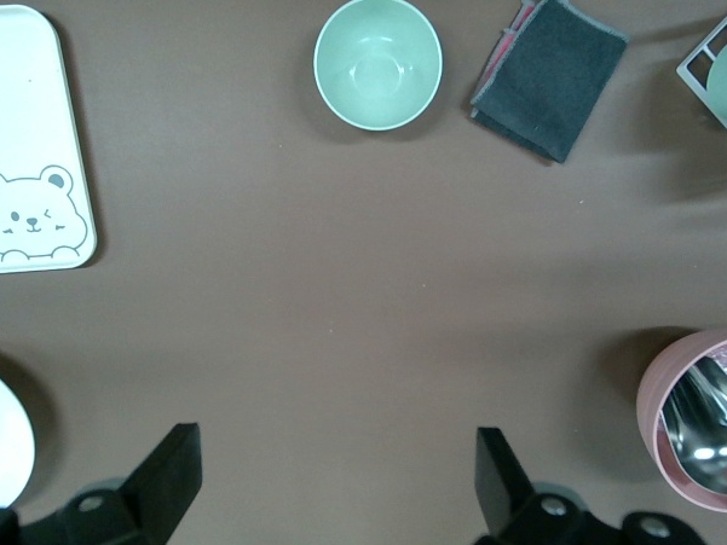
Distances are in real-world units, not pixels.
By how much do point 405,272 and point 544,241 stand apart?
16.0 centimetres

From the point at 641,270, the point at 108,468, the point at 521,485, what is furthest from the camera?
the point at 108,468

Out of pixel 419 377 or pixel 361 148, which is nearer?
pixel 361 148

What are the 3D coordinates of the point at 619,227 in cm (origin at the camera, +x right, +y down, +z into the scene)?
(28.8, -5.0, 51.6)

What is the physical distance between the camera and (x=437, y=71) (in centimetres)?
46.2

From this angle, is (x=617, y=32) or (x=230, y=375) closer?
(x=617, y=32)

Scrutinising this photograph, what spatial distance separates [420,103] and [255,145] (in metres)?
0.18

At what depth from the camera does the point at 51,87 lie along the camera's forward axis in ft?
1.60

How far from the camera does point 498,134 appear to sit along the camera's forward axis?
0.50 metres

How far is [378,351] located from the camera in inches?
21.56

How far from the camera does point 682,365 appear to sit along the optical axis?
0.47 meters

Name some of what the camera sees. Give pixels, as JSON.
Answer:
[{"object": "white plate", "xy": [0, 442]}]

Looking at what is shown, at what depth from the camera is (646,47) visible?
47.7 centimetres

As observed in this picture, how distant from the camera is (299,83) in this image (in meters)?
0.49

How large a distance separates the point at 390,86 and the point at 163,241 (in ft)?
0.98

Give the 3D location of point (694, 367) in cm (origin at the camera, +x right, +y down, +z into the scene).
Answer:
(36.5, 10.5, 50.4)

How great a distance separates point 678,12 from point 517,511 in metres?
0.57

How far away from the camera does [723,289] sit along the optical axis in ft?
1.73
